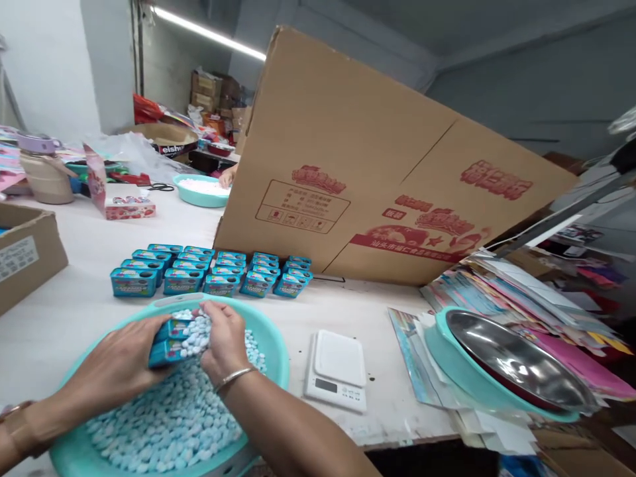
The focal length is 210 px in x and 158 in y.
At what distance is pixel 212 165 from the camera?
10.040 feet

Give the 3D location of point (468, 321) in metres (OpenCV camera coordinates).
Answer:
(0.474, 0.350, 0.719)

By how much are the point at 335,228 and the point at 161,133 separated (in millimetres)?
1933

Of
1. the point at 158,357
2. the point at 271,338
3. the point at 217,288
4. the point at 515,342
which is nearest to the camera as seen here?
the point at 158,357

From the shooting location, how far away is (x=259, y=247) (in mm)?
670

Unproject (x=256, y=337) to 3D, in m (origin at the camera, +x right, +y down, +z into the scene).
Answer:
(-0.134, 0.287, 0.439)

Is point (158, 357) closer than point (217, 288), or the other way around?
point (158, 357)

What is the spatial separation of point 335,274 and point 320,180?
0.51 metres

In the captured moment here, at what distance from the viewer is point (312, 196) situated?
0.56m

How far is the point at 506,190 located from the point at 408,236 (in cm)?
31.0

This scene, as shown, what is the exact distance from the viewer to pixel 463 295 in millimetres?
881

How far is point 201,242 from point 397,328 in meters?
0.83

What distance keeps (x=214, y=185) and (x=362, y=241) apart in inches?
34.84

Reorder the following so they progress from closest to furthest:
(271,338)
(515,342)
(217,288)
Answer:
(271,338) < (217,288) < (515,342)

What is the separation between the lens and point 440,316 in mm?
618

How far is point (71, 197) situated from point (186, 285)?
0.67m

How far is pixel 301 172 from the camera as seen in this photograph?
50.8cm

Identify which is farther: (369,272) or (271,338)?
(369,272)

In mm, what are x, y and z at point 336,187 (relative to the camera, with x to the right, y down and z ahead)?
(47, -180, 557)

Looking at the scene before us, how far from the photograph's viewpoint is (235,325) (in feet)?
0.98

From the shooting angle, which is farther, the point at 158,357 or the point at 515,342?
the point at 515,342

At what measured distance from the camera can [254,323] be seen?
1.462 ft

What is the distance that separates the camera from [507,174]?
0.65m
